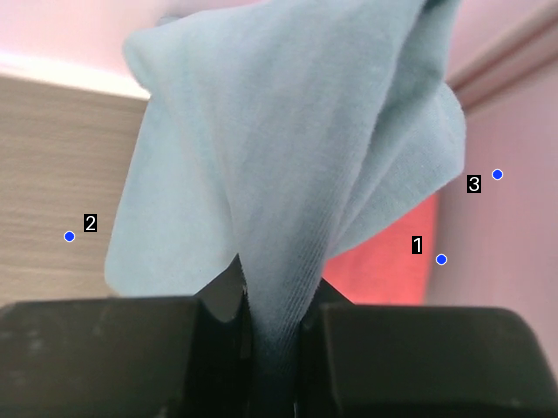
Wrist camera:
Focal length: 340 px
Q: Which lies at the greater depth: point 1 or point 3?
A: Point 1.
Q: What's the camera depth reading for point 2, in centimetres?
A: 35.8 centimeters.
